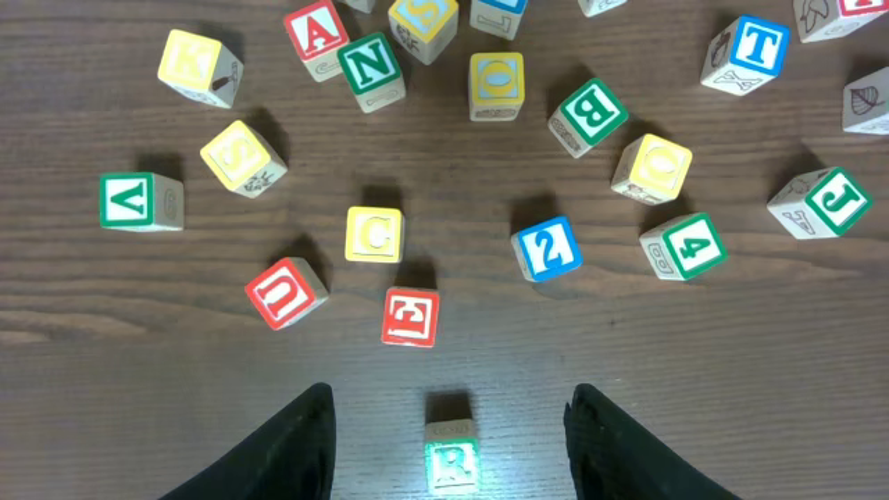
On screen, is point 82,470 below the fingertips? Yes.
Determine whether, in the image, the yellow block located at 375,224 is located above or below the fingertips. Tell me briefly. The yellow block located at 375,224 appears above the fingertips in the image.
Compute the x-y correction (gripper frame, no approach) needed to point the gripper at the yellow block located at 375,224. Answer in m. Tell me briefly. Go 0.039 meters left and 0.024 meters down.
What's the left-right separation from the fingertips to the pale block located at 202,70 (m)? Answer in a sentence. The sideways correction needed to align the end effector with the pale block located at 202,70 is 0.138 meters left.
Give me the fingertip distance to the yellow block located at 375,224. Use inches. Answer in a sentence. The straight-line distance between the gripper tips and the yellow block located at 375,224 is 6.5 inches.
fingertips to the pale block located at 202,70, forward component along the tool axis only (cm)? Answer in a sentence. Moving straight along its axis, the tool tip reaches the level of the pale block located at 202,70 after 19.9 centimeters.
